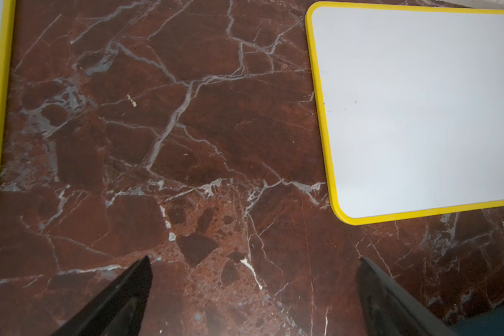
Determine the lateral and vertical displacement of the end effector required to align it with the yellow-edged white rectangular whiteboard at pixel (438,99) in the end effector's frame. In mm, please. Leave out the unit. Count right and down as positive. [+202, -28]
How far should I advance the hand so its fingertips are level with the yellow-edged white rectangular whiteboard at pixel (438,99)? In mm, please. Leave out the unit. 166
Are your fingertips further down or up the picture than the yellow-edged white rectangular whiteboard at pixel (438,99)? down
